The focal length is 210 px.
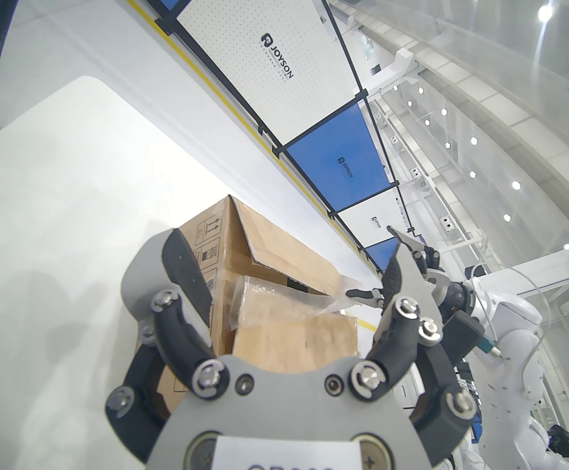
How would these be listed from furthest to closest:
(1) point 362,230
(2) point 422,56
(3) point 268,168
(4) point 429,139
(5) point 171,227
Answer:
1. (4) point 429,139
2. (2) point 422,56
3. (1) point 362,230
4. (3) point 268,168
5. (5) point 171,227

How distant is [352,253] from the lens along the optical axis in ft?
12.352

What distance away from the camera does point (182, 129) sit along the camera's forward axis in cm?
136.0

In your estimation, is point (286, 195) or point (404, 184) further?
point (404, 184)

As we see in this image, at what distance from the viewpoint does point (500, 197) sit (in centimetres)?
467.5

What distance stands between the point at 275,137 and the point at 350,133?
0.856m

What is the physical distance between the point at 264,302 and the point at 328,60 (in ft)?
7.653

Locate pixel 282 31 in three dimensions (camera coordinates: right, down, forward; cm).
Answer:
(-6.2, -166.4, 164.9)

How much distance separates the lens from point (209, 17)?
154.2 centimetres

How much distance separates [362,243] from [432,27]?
5268mm

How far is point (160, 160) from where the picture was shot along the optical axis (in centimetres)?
39.1

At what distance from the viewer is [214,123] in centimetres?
169.8

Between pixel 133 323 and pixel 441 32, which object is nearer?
pixel 133 323

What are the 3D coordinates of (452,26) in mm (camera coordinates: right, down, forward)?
(3421, -4400, 3916)

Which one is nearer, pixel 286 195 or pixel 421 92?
pixel 286 195

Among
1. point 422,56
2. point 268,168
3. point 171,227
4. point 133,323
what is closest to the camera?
point 133,323

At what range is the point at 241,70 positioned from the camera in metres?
1.860

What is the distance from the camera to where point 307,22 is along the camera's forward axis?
161.1 cm

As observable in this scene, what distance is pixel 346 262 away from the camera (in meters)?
3.307

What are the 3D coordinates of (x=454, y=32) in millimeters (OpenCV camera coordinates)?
(3491, -4288, 3966)

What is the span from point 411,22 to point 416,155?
10.904 feet

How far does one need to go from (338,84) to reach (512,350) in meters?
2.377

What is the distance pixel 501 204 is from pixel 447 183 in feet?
4.321
